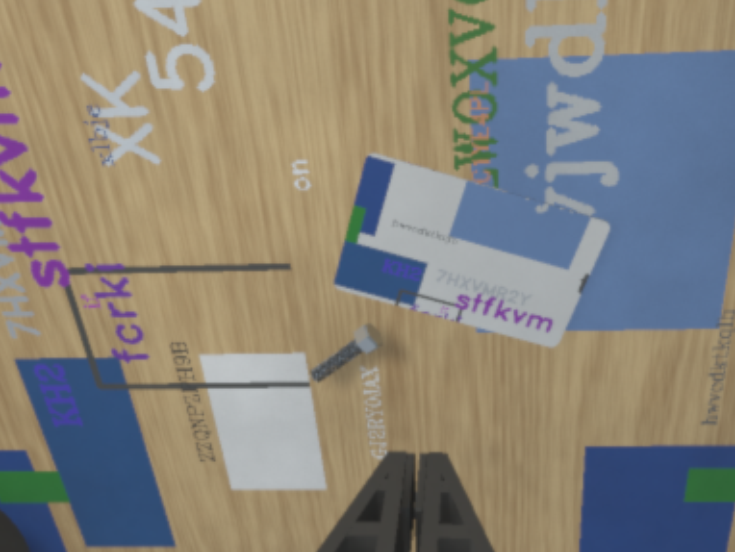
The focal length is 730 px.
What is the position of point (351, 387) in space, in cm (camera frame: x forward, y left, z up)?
(28.7, 0.6, -4.4)

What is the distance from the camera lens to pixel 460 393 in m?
0.28

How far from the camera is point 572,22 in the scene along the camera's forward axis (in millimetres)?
210

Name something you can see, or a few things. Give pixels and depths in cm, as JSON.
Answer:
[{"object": "card", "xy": [466, 250], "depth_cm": 25.1}, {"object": "bolt", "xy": [360, 345], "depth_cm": 26.5}]

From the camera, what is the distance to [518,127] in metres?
0.23

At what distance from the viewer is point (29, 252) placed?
0.28 m

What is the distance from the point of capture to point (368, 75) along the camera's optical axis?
8.94 inches

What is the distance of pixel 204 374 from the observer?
0.961 ft

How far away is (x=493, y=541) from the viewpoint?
318mm

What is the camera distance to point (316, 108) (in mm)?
235
